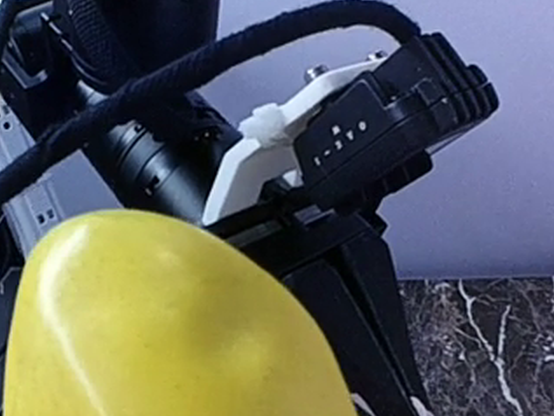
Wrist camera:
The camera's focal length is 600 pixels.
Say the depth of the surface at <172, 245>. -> Approximately 7.8 centimetres.
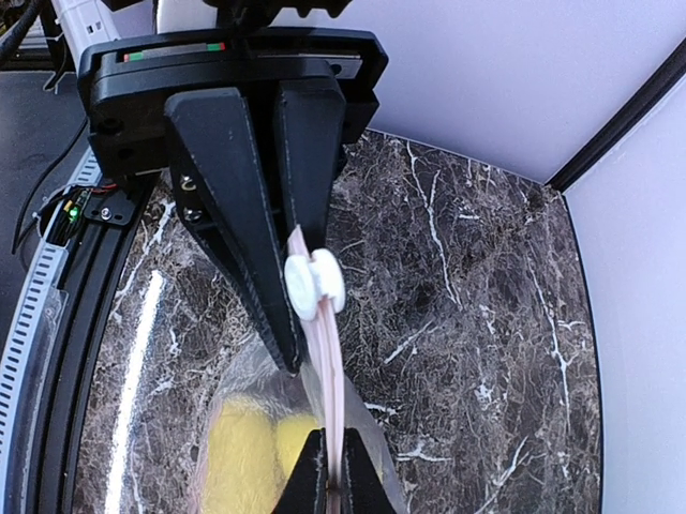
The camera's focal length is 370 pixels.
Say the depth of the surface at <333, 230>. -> Approximately 47.1 centimetres.
